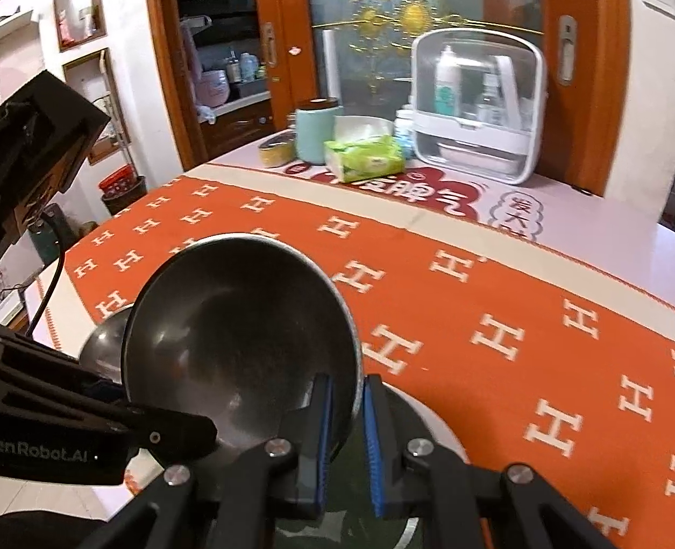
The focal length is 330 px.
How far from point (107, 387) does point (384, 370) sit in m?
0.227

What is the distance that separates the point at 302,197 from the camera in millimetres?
560

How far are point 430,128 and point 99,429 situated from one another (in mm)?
660

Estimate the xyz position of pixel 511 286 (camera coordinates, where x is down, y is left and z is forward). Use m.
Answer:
(0.011, -0.205, 0.351)

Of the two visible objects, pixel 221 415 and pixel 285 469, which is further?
pixel 221 415

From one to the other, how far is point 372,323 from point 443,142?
0.448 m

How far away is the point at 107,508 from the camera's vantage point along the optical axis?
179 mm

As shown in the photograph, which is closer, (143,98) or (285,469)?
(285,469)

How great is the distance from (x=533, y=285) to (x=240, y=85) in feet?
6.005

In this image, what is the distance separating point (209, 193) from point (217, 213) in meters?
0.114

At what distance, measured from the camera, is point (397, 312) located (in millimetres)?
336

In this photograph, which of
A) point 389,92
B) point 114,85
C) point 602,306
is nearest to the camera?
point 602,306

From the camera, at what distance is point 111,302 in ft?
1.294

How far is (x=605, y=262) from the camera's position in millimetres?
370

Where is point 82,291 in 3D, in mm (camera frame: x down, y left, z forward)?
(20, 424, 425)

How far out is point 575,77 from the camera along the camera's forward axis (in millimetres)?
453

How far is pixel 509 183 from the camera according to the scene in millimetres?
563

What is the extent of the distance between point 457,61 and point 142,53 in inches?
59.89

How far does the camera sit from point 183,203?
616mm

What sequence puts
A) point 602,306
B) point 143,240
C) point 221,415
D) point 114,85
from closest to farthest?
point 221,415
point 602,306
point 143,240
point 114,85

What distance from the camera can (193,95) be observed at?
1.274m

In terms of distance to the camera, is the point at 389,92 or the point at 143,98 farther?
the point at 143,98

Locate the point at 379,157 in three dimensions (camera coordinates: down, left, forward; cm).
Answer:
(-21.7, -7.6, 57.9)
